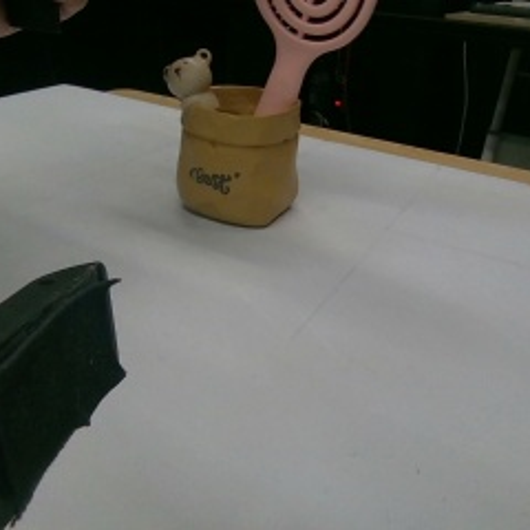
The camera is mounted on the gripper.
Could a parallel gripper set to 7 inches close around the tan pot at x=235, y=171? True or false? true
